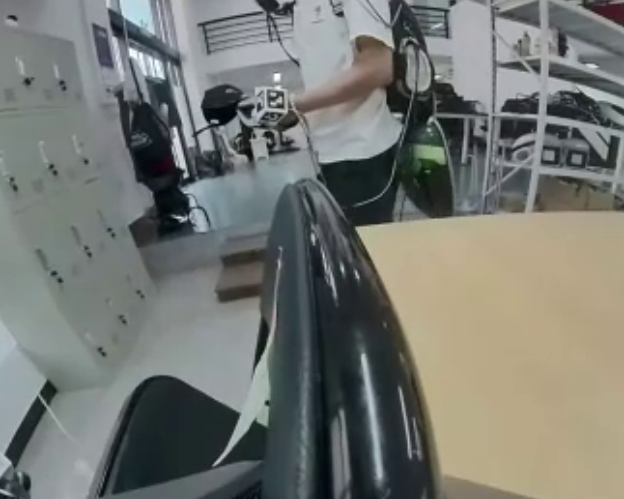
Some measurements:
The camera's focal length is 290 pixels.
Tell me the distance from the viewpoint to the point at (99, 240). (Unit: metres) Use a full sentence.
The point at (99, 240) appears at a camera distance of 1.531m.
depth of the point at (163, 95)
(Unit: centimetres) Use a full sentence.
The point at (163, 95) appears at a camera distance of 246.8cm.
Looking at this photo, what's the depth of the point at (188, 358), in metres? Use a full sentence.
From the viewpoint of this photo, the point at (188, 358) is 1.437m away.
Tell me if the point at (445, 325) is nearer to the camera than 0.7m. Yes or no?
Yes.
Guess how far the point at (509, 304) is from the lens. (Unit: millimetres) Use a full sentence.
The point at (509, 304) has a depth from the camera of 319mm.
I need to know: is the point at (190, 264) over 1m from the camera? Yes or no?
Yes.
